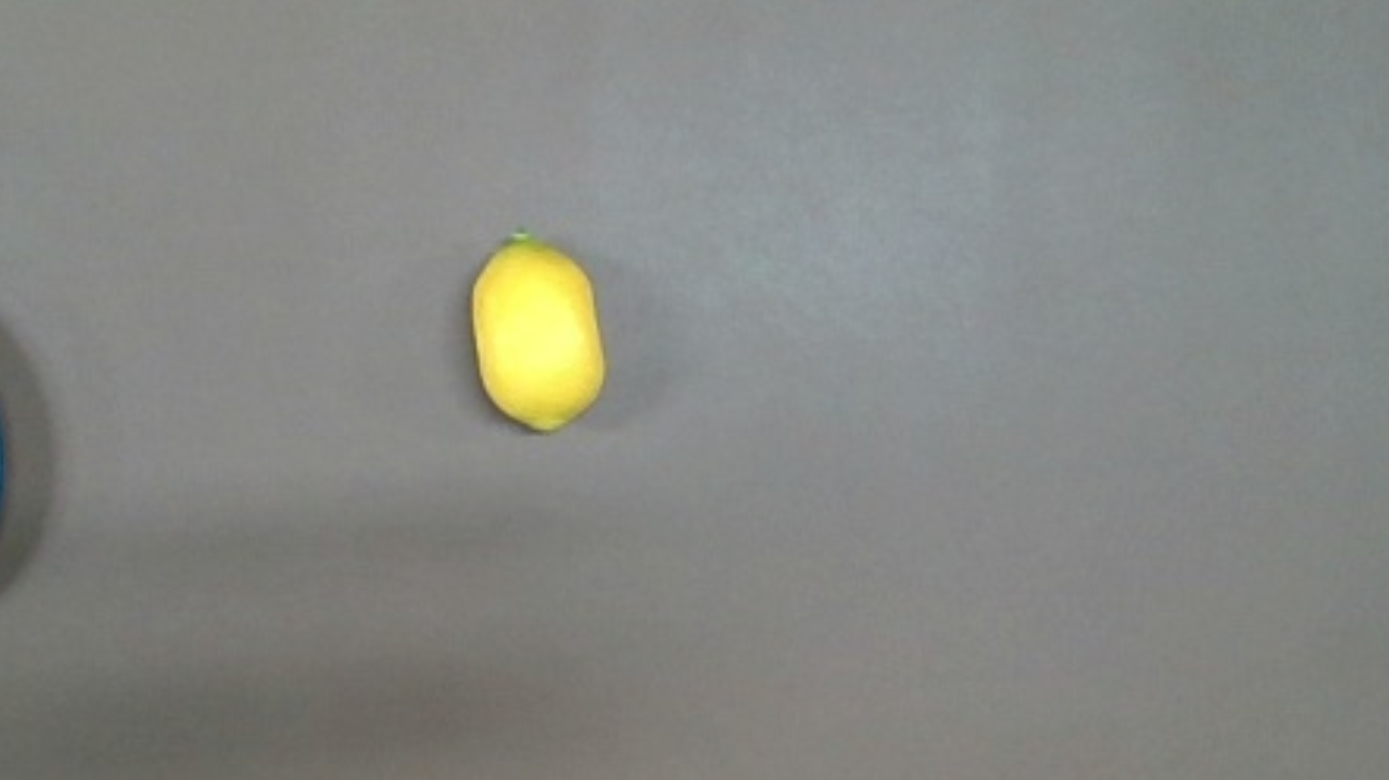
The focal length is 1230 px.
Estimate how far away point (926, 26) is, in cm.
58.7
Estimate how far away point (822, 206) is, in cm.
60.1
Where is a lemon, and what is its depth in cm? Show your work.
Location: (531, 292)
Endpoints: (523, 234), (551, 431)
Size in pixels = √((551 − 523)² + (431 − 234)²) = 199 px
Real size ≈ 9.3 cm
Distance = focal length × real size ÷ size in pixels = 1230 × 9.3 ÷ 199 = 57.5 cm
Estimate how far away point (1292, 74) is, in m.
0.587
